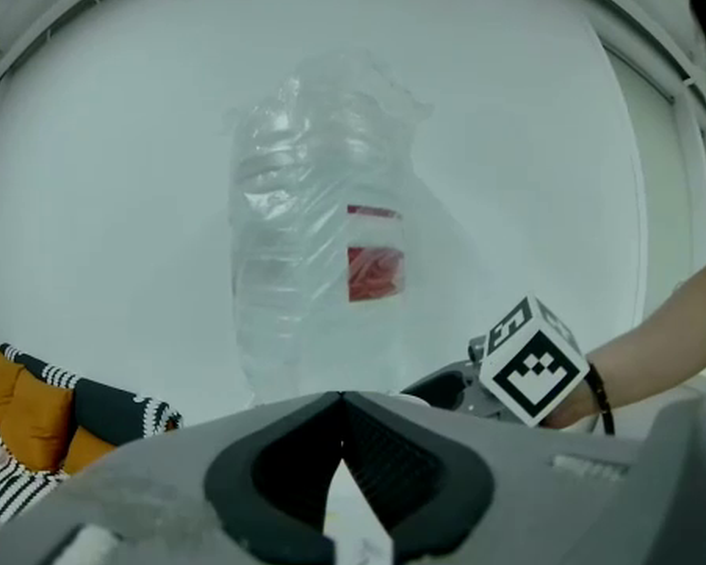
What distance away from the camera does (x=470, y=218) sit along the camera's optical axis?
575 millimetres

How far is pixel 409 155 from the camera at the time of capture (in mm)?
536

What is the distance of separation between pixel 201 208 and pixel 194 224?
4.4 cm

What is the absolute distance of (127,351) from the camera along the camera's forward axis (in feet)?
1.788

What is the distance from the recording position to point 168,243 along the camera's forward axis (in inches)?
20.28

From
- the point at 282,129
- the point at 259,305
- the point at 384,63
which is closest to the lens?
the point at 282,129

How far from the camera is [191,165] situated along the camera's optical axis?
0.492 metres

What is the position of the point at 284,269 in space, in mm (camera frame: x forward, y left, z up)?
(241, 72, 13)

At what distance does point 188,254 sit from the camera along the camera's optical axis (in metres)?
0.525

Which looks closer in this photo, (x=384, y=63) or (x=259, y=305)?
(x=259, y=305)

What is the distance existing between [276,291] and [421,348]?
47.9cm

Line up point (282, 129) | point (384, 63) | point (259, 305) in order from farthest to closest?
point (384, 63)
point (259, 305)
point (282, 129)

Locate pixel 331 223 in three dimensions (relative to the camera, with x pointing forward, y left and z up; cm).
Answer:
(24.0, 2.2, 6.2)

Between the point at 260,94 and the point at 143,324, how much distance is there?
0.734 m

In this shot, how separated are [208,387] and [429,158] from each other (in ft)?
2.847

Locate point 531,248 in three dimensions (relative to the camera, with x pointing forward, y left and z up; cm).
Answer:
(60.7, -52.2, 9.3)

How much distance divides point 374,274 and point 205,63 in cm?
78.9

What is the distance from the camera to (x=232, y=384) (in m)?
0.585

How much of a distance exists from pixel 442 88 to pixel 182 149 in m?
0.733

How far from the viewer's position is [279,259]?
23.9 cm

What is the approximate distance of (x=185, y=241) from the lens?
51.9 centimetres

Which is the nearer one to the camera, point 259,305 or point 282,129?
point 282,129
